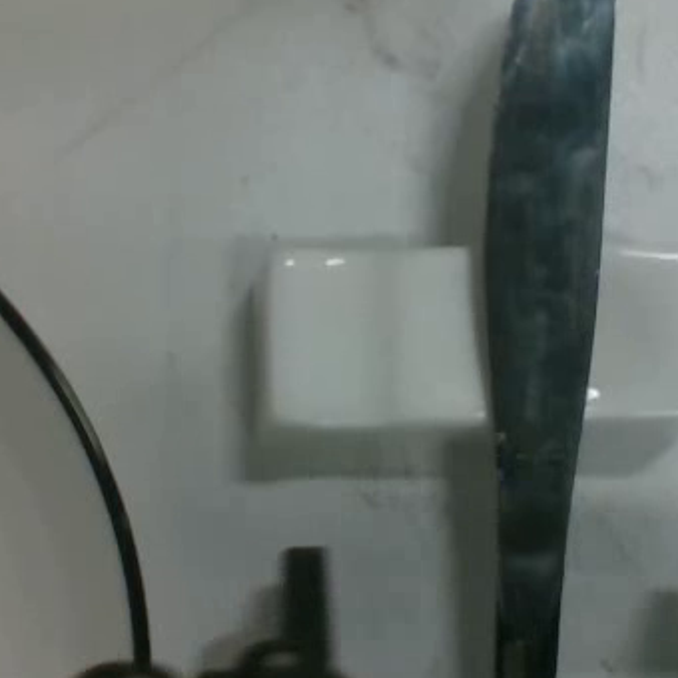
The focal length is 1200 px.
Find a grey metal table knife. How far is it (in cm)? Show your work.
Pixel: (555, 84)
Opposite edges: (488, 344), (590, 350)
Size in pixels = sqrt((590 - 488)^2 + (350 - 344)^2) = 102 px
True size: about 1.6 cm
Distance = focal length * true size / size in pixels = 1200 * 1.6 / 102 = 18.8 cm
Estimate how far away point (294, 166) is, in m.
0.211
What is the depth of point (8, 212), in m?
0.208
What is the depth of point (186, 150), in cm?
21.1
